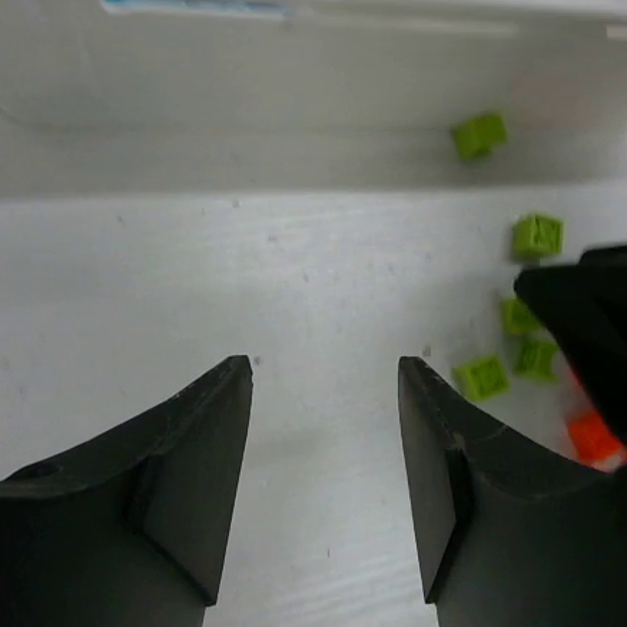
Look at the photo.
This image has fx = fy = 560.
If the robot collected items in top-down order as shown in the photo, which of the lime-green lego at (483, 378) or the stray green brick at (537, 234) would be collected later?
Answer:
the lime-green lego
With x increasing rightward, is the step dx from the stray green brick at (537, 234) to the image centre positive?
Answer:
no
If we cropped this photo down to only its right half, would the stray green brick at (537, 234) still be in it?
Answer:
yes
To bring the lime-green lego at (483, 378) to the middle of the view, should the image content be dragged left or right?
Answer:
left
